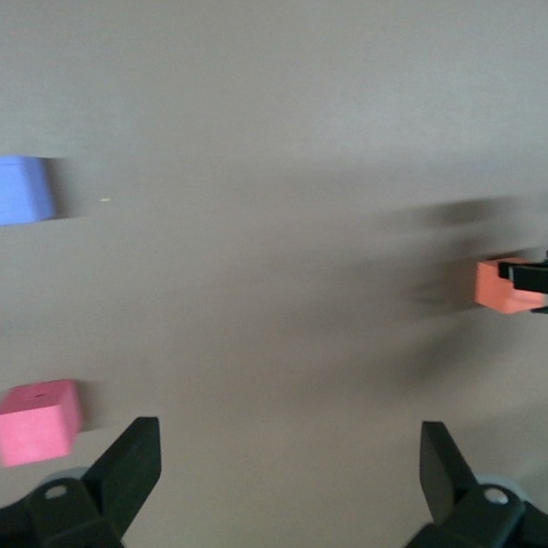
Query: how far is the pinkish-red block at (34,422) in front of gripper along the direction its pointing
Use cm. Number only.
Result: 26.8
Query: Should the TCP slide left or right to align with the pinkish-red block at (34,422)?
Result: left
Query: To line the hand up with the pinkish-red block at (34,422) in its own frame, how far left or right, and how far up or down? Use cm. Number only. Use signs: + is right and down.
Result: -27.6, 10.7
